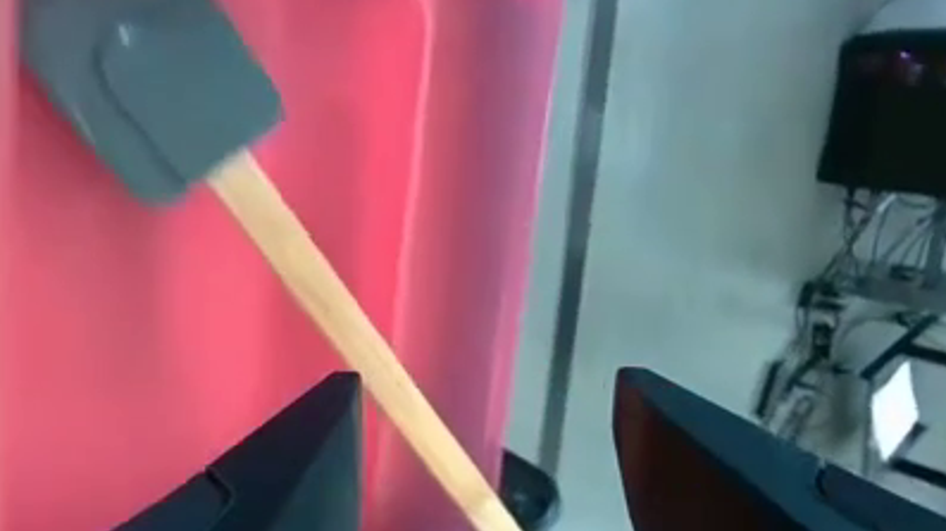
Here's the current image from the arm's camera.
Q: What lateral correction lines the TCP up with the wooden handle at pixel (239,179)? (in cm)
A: From here, 7.4 cm to the left.
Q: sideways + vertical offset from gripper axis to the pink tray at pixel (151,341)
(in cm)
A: Move 11.2 cm to the left and 6.5 cm down.
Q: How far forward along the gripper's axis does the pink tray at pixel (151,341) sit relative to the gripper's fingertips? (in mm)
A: The pink tray at pixel (151,341): 160 mm.
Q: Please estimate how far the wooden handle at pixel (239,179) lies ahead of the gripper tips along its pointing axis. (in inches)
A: Around 6.1 in forward.
